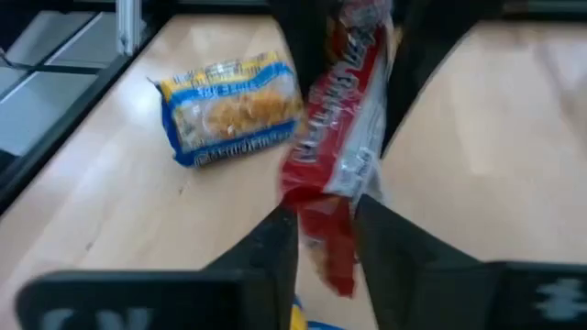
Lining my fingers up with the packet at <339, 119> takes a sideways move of 0.007 m right.
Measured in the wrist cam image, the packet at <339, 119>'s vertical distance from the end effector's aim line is 0.032 m up.
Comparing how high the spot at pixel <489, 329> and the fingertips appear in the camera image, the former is lower.
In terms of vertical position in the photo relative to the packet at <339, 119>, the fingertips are further down.
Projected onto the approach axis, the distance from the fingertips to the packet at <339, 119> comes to 0.012 m.
